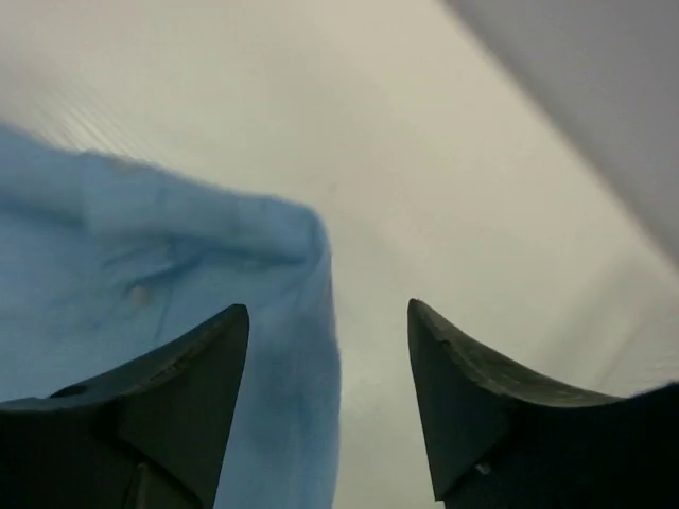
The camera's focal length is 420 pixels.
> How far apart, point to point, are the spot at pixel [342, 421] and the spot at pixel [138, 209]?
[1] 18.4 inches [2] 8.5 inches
2
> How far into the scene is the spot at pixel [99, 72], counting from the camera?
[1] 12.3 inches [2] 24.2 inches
1
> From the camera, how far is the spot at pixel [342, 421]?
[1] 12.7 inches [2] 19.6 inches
1
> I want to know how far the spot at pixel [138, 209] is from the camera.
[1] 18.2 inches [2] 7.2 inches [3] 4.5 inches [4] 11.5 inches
4
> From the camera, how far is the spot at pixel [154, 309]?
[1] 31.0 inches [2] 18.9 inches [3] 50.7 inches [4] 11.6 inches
4
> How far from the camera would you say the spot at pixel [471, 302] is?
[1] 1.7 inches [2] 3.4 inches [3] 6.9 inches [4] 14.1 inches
4
